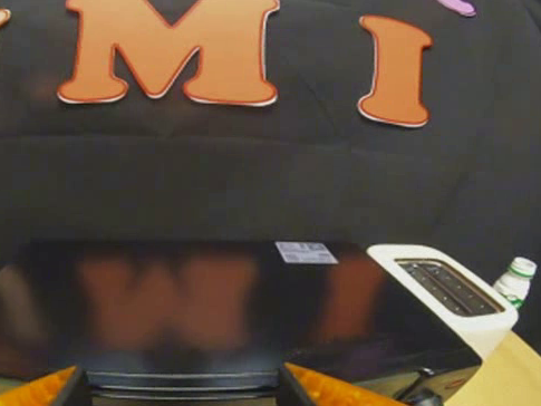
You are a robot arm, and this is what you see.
Depth of the spot at pixel (223, 183) from the viewer? (Unit: cm) Round it.
It's 57cm away.

Which of the white toaster located at (446, 293) and the spot at pixel (319, 50) is at the front, depth-wise?
Should be the white toaster located at (446, 293).

Distance from camera to the spot at pixel (145, 220): does it exceed 100cm?
No

